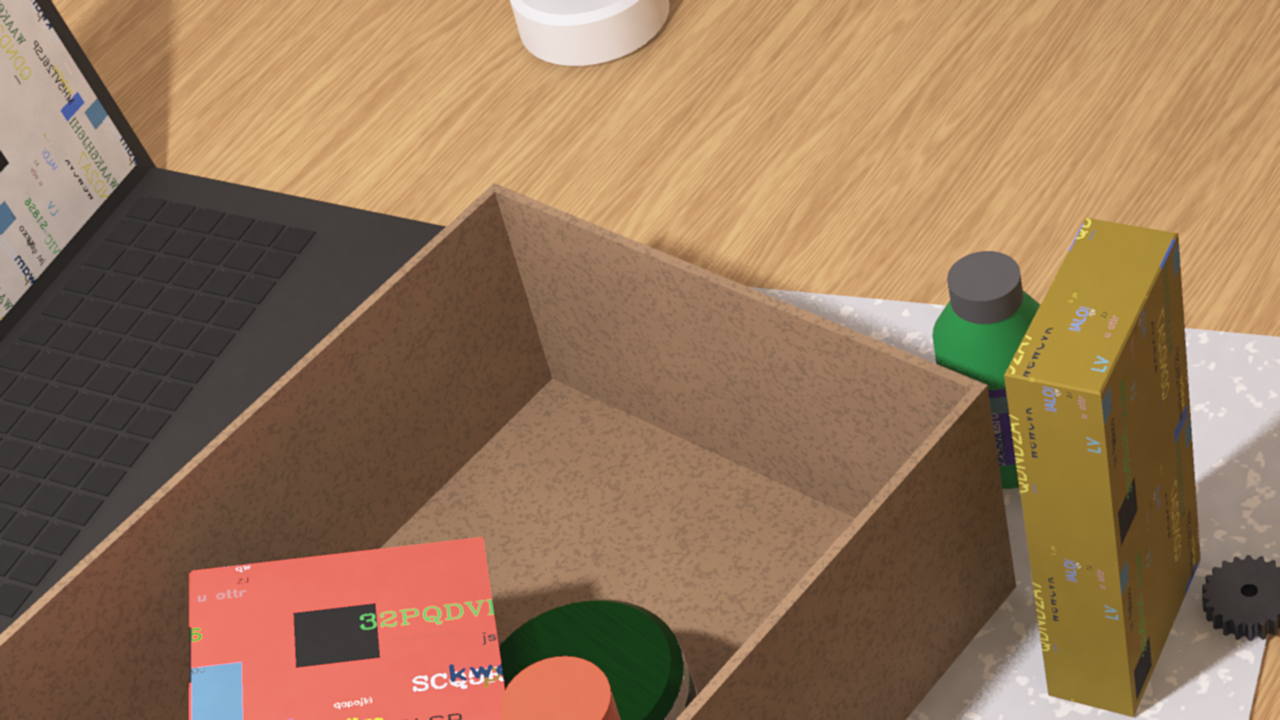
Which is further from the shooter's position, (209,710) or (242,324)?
(242,324)

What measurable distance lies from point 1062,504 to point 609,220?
0.409 metres

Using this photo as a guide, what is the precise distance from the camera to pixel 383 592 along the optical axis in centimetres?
102.1

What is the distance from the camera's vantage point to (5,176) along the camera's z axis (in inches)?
51.27

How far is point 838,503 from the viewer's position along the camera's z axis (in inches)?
44.10

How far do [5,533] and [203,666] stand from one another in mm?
251

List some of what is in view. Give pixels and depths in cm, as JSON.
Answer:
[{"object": "box", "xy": [1107, 462], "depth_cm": 91.9}, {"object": "gear", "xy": [1243, 597], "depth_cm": 104.1}]

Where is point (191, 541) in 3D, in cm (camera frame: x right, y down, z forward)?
(-18.3, 7.4, 106.3)

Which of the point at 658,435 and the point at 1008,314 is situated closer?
the point at 1008,314

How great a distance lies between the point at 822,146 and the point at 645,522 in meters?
0.260

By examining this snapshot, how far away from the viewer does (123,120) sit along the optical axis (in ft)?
4.480

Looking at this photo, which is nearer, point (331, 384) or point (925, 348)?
point (331, 384)

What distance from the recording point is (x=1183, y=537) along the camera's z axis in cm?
103.6

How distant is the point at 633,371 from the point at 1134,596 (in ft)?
0.895

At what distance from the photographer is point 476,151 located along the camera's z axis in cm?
135.9

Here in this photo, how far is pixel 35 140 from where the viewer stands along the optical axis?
1317 mm

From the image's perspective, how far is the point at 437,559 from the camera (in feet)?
3.400

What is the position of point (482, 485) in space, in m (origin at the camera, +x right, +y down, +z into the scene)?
(-0.071, 0.057, 1.177)
